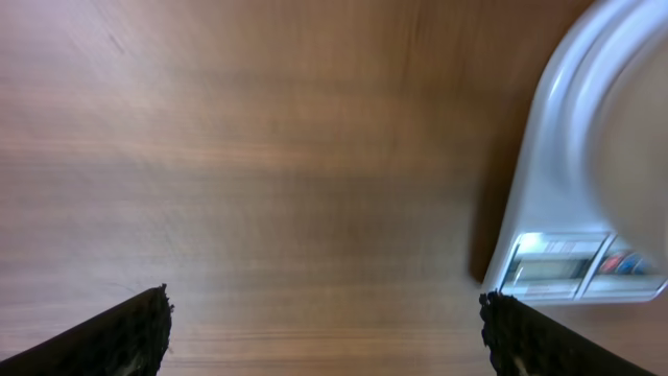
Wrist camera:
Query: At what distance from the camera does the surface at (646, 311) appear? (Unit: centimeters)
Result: 29 cm
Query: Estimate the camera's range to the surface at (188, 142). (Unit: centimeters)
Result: 19 cm
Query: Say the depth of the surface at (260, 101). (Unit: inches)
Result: 8 in
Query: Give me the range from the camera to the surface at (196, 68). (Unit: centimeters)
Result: 18 cm
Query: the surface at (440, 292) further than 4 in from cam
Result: yes
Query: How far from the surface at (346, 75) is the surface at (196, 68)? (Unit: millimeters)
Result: 82 mm
